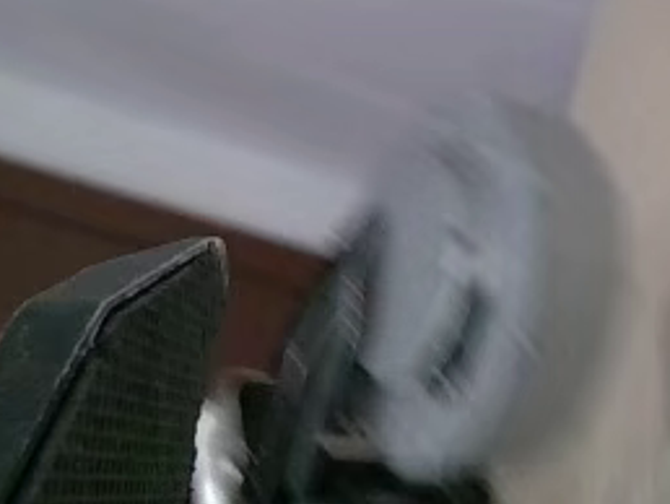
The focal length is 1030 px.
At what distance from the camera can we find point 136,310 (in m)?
0.082

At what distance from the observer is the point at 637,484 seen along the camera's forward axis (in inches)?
15.82

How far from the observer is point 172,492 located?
93 millimetres

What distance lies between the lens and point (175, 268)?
93mm

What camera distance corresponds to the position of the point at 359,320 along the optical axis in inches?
8.98

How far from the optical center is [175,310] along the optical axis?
0.092 meters

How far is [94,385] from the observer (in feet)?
0.247
